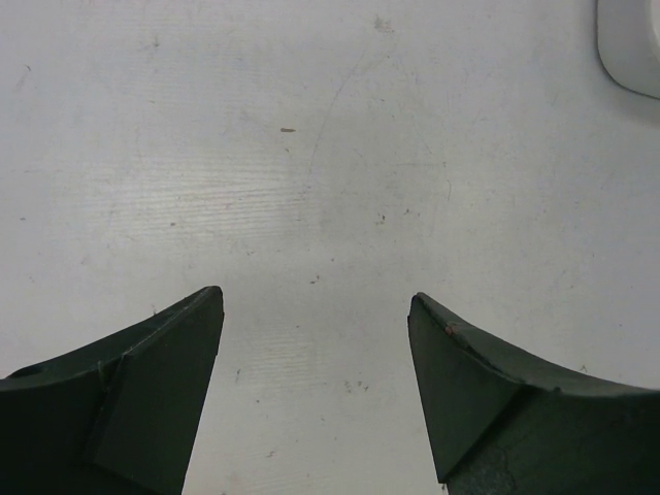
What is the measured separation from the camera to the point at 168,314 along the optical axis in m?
0.114

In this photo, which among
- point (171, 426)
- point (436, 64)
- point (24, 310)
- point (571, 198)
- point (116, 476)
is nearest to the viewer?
point (116, 476)

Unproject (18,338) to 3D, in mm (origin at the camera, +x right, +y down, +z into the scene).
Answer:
(-239, 67, 309)

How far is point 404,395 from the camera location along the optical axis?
0.372 metres

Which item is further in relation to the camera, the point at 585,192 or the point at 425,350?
the point at 585,192

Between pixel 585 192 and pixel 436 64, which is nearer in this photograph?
pixel 436 64

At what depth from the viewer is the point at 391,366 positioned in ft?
1.210

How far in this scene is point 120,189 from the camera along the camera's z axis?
32.1cm

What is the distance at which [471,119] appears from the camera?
0.377 m

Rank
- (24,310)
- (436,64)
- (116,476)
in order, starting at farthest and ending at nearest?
(436,64) > (24,310) > (116,476)

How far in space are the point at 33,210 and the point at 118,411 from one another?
0.304 meters

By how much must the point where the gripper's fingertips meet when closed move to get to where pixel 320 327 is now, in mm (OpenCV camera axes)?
(-2, 49, 206)

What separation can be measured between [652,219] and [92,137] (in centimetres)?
53.9

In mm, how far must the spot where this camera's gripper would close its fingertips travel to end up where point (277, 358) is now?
216

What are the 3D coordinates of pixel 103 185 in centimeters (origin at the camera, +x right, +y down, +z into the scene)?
(-17.7, -5.3, 31.8)

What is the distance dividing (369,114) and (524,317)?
0.244 m

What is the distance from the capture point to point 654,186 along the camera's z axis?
42.0 cm

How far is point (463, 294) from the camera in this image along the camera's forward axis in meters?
0.381

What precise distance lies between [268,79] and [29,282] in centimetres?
24.9

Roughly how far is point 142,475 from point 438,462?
0.239 feet

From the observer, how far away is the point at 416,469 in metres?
0.377

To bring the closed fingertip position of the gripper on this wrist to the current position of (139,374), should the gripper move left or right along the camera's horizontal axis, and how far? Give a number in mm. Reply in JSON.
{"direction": "left", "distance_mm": 35}

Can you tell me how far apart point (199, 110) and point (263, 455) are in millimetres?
296

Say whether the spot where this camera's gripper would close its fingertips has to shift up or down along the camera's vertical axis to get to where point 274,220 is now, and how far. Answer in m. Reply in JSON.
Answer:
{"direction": "up", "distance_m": 0.044}

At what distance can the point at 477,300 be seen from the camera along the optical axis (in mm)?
384

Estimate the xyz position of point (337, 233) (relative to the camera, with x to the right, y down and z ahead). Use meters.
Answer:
(0.009, -0.016, 0.356)

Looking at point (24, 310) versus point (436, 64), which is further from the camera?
point (436, 64)
